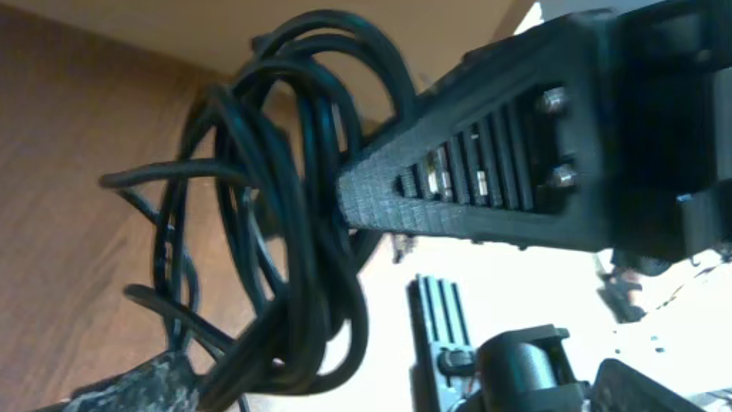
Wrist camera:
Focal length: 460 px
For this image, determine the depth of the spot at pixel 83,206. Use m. It's about 0.494 metres away.
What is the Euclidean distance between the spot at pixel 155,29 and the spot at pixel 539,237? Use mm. Just about 742 millimetres.
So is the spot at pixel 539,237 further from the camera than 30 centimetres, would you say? no
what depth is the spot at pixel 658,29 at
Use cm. 11.3 centimetres or so.
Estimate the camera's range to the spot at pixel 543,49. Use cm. Somewhere near 11.8 centimetres.
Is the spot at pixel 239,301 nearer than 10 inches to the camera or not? no
